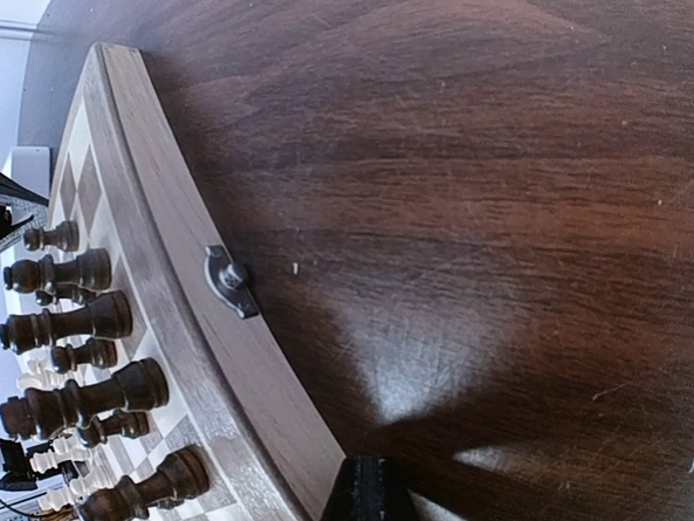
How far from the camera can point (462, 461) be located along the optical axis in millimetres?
81

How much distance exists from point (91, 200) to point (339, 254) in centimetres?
12.0

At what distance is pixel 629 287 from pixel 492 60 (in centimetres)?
5.1

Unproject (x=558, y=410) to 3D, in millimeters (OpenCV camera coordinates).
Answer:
(42, 30, 67)

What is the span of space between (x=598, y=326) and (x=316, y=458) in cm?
7.5

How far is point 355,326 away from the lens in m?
0.10

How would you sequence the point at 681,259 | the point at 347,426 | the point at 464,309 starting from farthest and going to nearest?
the point at 347,426 → the point at 464,309 → the point at 681,259

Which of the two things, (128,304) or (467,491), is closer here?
(467,491)

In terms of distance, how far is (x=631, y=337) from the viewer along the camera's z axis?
0.191 ft

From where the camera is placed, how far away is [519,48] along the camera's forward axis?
65mm

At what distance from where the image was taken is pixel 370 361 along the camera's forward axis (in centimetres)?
9.4

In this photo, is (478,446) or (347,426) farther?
(347,426)

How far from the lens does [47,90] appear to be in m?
0.33

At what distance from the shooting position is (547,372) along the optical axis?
0.225 feet

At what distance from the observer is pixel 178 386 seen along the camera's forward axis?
108 mm

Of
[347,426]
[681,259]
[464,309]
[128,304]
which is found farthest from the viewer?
[128,304]

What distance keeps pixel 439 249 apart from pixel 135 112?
12.7 cm

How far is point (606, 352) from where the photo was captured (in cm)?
6.1

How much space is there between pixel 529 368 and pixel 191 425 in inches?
3.74

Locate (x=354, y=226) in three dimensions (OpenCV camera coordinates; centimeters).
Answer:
(0.2, -0.8, 9.3)

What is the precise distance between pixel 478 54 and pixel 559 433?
0.259 ft

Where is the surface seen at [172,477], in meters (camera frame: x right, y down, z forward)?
(-0.054, 0.066, 0.101)

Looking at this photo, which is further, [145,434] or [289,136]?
[145,434]
